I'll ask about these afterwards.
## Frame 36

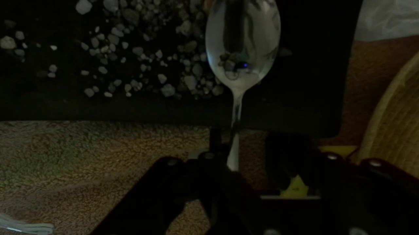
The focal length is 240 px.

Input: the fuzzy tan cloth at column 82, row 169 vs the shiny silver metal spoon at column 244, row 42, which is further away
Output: fuzzy tan cloth
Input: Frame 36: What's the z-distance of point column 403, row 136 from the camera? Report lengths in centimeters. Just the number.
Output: 15.0
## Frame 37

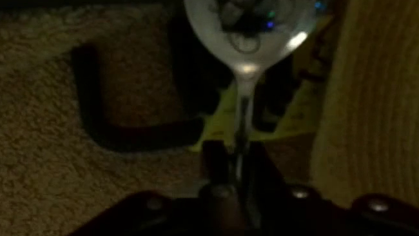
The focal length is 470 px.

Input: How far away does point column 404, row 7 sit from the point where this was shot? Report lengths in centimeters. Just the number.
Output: 17.1
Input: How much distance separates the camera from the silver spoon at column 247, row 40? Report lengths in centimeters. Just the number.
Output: 14.8
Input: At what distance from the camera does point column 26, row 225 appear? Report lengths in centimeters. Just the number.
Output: 21.0
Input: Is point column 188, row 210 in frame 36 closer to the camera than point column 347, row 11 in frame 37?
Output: No
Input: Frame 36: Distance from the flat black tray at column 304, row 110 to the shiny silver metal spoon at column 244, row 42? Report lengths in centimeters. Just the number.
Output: 5.6
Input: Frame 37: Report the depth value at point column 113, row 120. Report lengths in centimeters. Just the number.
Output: 19.4
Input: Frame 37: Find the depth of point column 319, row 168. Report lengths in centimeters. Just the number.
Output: 17.4
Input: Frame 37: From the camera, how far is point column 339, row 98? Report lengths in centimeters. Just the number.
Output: 16.9
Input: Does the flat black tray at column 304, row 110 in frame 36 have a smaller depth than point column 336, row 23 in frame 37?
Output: Yes
